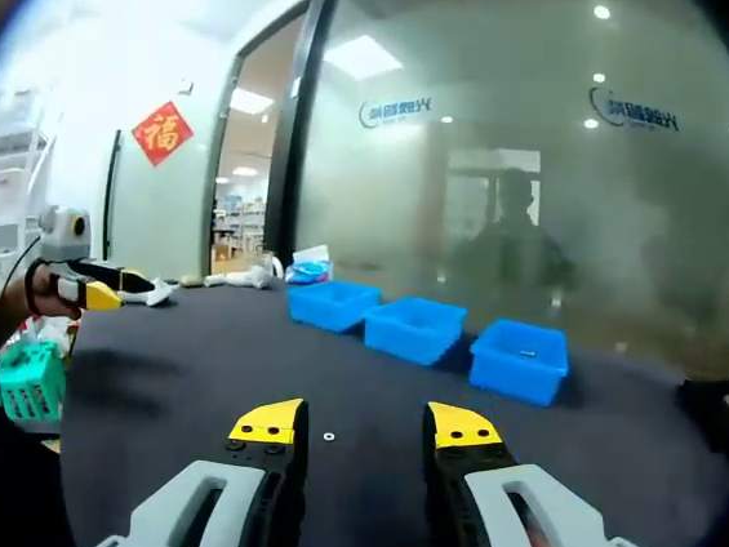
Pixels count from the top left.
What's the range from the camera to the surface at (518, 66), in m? Close to 0.43 meters.
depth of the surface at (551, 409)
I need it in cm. Roughly 23 centimeters.
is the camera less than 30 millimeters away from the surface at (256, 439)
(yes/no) No
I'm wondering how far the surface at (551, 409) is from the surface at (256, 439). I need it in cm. Estimated: 31 centimeters.
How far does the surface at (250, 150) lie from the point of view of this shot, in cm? 160 centimeters or so.
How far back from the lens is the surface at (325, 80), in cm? The camera is 84 centimeters from the surface at (325, 80).
